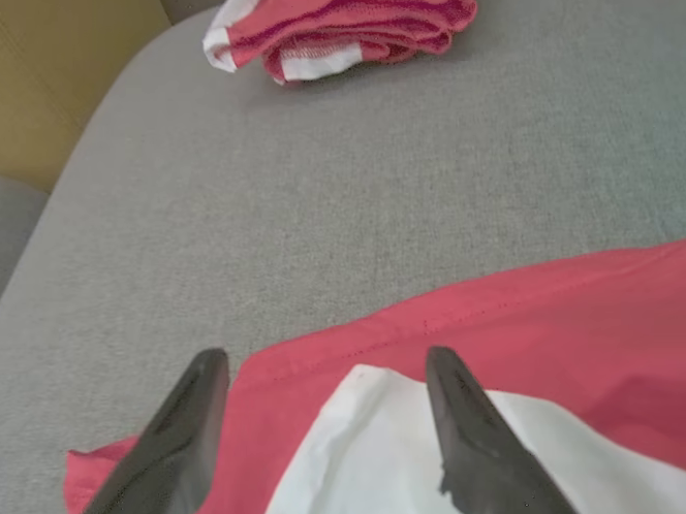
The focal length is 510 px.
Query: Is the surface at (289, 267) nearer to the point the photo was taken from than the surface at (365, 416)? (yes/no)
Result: no
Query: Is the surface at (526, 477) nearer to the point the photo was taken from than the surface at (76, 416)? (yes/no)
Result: yes
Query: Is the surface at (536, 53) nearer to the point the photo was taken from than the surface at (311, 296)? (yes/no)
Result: no
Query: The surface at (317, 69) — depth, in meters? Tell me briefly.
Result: 0.292 m or so.
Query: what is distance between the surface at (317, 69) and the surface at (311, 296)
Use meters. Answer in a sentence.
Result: The distance is about 0.146 m.
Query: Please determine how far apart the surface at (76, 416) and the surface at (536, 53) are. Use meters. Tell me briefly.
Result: Roughly 0.295 m.
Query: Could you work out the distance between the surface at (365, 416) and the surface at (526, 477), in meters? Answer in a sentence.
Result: That's roughly 0.069 m.
